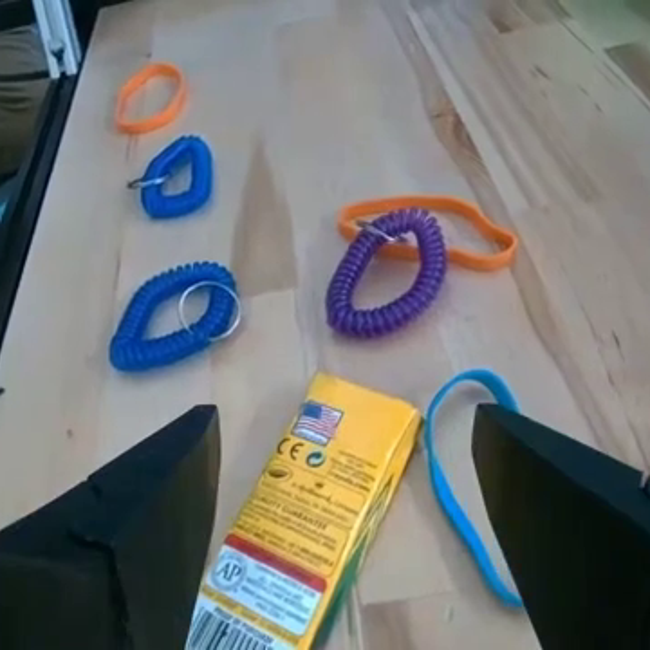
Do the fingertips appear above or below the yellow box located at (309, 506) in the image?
Above.
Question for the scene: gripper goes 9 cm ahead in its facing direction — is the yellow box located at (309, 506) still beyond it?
No.
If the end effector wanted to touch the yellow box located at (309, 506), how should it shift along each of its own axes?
Left by 0.9 cm, then down by 5.5 cm, then forward by 4.6 cm.
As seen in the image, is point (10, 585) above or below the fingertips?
Below.
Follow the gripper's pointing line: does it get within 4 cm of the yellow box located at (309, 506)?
No.
